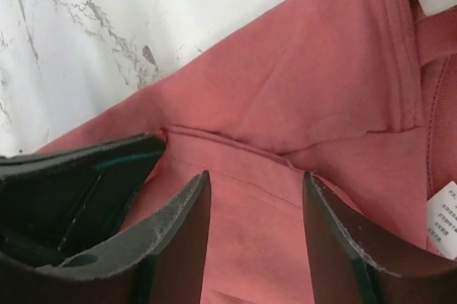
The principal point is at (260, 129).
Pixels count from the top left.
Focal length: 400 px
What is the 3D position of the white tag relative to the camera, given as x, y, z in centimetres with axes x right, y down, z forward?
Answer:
(8.4, 4.1, 17.0)
